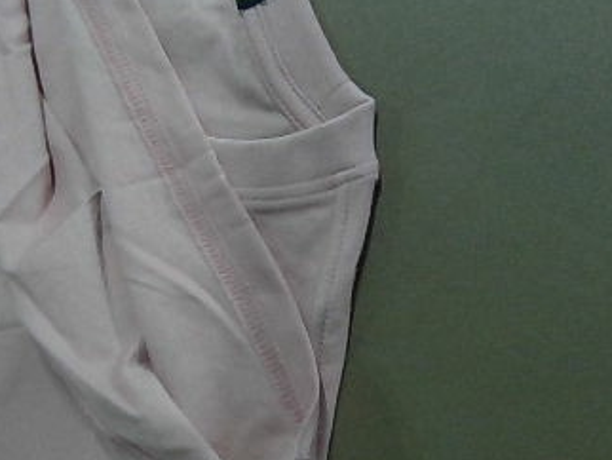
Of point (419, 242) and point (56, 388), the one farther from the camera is point (56, 388).
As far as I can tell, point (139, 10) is thirty-one centimetres from the camera.
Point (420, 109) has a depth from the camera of twenty-seven centimetres.
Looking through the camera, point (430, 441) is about twenty-six centimetres away.
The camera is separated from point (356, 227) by twenty-seven centimetres.
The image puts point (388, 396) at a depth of twenty-six centimetres.
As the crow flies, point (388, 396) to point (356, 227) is five centimetres.
